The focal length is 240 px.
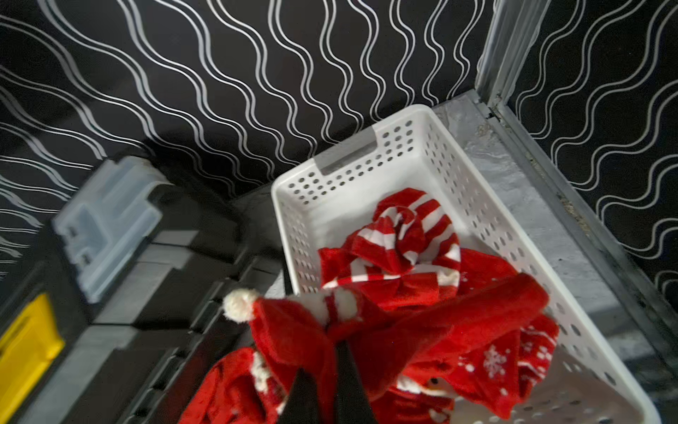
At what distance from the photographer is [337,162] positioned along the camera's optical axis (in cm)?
30.2

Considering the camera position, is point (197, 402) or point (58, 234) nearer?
point (58, 234)

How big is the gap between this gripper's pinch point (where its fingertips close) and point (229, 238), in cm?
17.1

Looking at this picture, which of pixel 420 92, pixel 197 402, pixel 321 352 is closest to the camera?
pixel 321 352

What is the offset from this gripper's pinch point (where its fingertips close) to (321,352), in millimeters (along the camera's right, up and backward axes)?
(-3, 10, 23)

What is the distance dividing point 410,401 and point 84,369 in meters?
0.276

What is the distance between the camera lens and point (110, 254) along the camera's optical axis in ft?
0.657

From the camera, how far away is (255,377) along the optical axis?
0.892 feet

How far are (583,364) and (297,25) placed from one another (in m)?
0.382

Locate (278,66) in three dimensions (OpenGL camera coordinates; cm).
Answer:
(-6.1, 15.8, -28.3)

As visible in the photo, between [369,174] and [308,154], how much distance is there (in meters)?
0.122

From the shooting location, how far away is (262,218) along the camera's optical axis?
390 millimetres

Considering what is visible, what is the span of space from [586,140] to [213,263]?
427 mm

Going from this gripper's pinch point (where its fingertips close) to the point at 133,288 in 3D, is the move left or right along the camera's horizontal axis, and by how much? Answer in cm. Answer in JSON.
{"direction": "left", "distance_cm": 15.9}

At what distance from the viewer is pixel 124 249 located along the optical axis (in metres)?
0.199

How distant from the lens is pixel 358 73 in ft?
1.028

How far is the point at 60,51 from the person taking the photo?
22.2 centimetres

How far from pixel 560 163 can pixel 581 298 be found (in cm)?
16.8

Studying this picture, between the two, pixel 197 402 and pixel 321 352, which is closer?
pixel 321 352

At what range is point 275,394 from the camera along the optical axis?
0.252 m

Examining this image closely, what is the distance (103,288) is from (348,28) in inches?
13.03

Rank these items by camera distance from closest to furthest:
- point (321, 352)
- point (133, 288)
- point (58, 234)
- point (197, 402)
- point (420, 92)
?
point (321, 352), point (133, 288), point (58, 234), point (197, 402), point (420, 92)

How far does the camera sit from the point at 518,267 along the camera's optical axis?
218 mm

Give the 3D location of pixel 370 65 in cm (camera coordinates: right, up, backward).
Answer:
(5.4, 17.3, -30.9)

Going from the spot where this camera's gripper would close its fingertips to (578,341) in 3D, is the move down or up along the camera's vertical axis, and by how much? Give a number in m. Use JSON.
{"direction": "down", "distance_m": 0.044}

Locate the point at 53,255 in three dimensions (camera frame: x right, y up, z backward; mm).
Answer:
(-265, -43, -227)

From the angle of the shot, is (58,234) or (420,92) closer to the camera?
(58,234)
